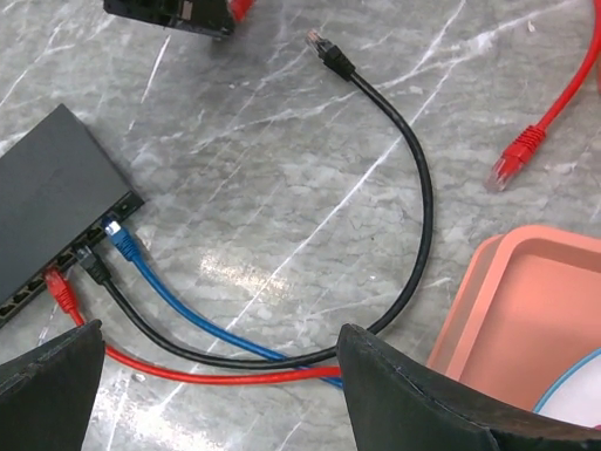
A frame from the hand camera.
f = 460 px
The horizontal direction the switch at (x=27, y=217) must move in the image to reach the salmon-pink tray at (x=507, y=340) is right.
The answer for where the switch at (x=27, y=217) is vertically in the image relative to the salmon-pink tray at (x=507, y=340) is up.
